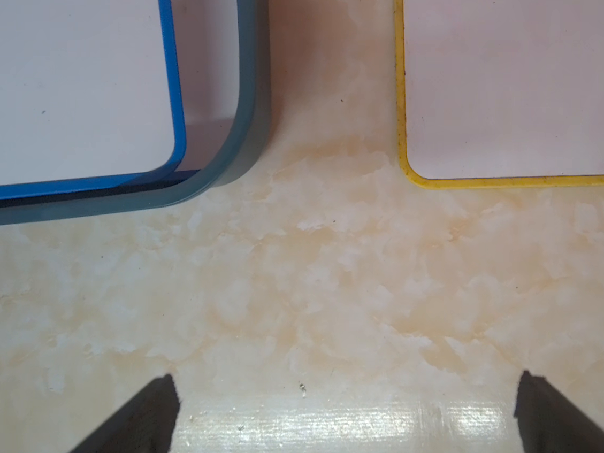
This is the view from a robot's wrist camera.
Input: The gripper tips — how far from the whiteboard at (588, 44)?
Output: 24 centimeters
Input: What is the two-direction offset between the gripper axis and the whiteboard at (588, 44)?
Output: 15 centimeters to the right and 7 centimeters up
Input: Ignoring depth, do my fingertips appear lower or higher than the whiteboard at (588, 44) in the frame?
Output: lower
